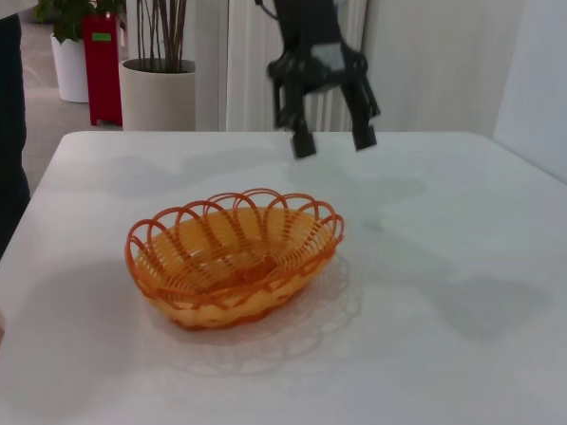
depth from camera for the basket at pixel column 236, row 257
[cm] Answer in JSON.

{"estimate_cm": 47.5}

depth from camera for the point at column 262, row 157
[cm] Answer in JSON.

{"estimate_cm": 71.8}

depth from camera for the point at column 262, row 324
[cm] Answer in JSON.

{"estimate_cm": 39.6}

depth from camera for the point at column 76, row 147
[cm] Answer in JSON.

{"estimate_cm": 71.2}

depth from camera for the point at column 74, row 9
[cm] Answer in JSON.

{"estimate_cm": 248.6}

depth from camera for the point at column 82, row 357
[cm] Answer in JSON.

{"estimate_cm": 35.8}

